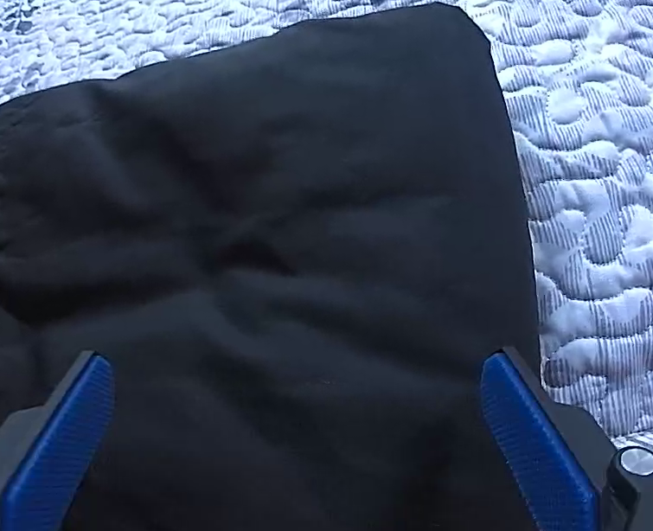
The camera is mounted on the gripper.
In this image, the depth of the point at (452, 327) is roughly 14.9 cm.
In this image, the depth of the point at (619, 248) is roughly 18.2 cm.
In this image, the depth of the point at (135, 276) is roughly 17.9 cm.
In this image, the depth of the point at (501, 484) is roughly 13.2 cm.
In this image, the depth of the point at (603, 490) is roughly 7.1 cm.
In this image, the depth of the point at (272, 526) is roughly 13.5 cm.
